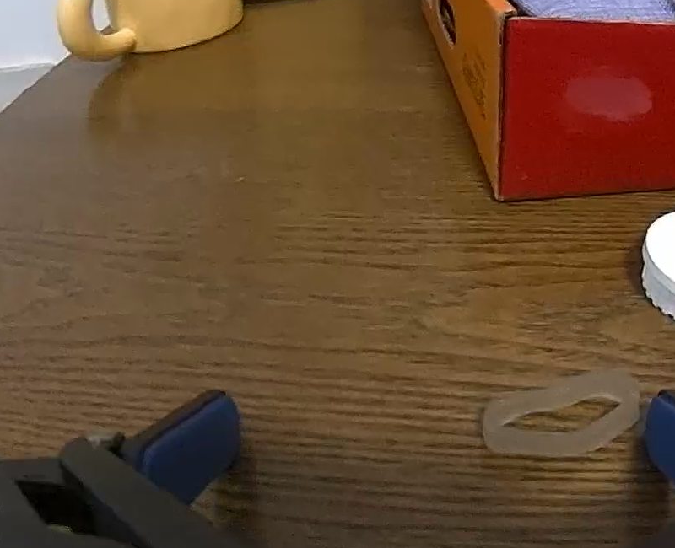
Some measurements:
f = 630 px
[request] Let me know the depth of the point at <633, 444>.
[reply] 14.0 centimetres
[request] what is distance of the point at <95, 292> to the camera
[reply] 20.9 centimetres
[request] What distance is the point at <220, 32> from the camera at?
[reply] 39.0 centimetres
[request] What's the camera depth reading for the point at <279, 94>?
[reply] 30.9 centimetres
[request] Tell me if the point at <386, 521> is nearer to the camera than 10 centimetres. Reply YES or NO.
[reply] NO
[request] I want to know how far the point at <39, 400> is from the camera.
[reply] 17.5 centimetres
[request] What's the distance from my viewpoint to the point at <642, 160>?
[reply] 20.4 centimetres
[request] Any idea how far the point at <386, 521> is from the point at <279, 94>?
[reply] 23.0 centimetres
